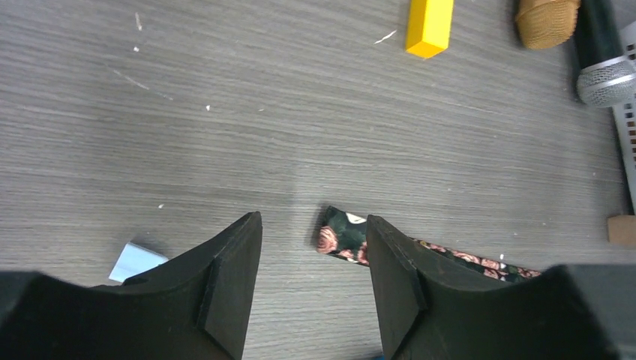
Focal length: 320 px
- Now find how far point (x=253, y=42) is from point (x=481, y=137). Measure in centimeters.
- ~22.7 centimeters
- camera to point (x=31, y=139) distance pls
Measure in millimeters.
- ~186 millimeters
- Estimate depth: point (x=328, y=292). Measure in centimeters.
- ~25.4 centimeters
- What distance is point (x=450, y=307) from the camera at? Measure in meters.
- ~0.058 meters
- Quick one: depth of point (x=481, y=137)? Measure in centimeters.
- ~31.2 centimeters
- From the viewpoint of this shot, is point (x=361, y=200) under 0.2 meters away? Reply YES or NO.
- NO
